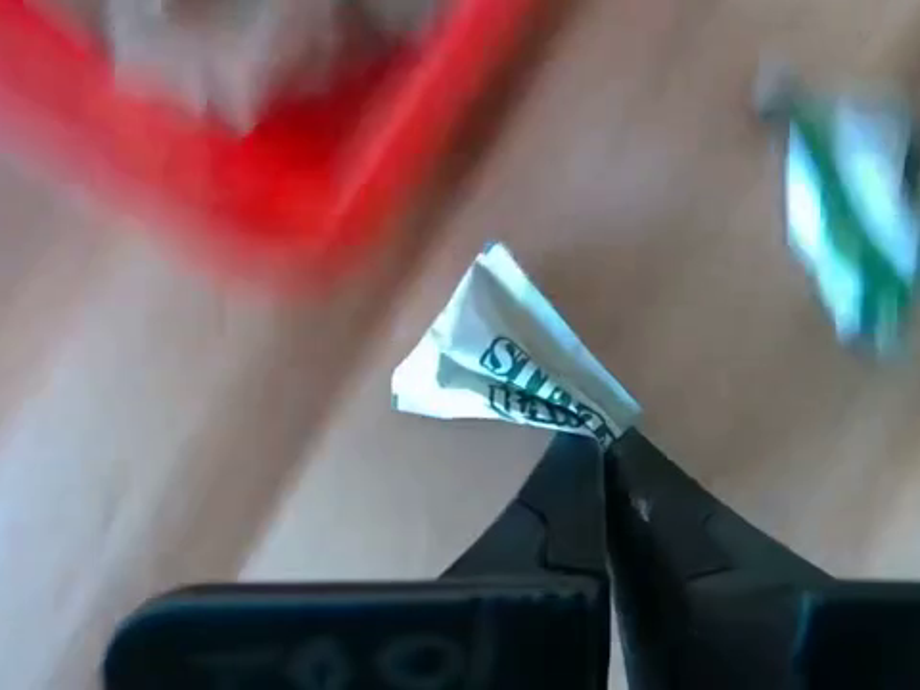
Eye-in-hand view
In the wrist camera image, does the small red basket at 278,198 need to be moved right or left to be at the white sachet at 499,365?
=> Right.
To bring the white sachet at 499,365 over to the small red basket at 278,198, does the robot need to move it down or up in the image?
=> Up.
